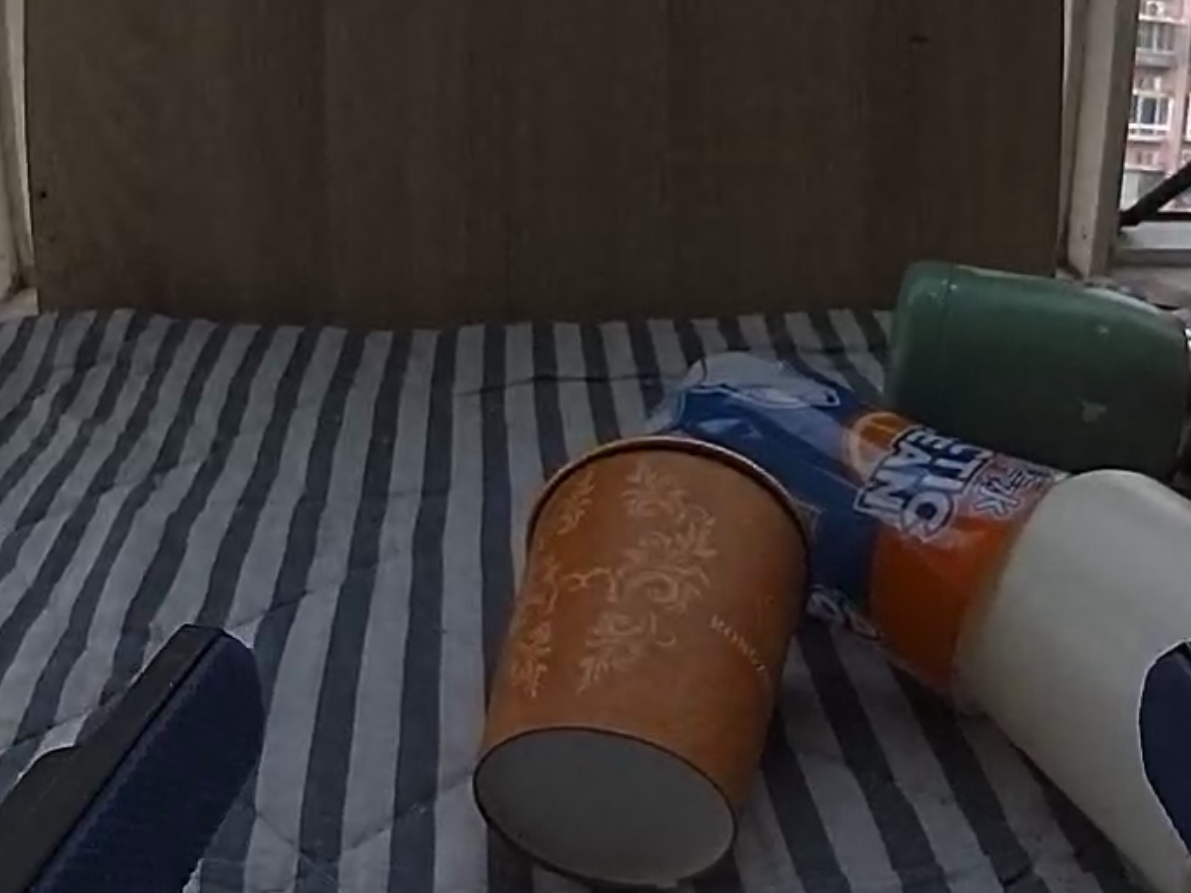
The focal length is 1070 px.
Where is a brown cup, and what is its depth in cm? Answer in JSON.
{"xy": [664, 549], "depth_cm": 22.6}
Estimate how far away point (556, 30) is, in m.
0.509
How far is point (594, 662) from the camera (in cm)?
19.8
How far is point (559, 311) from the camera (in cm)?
53.8
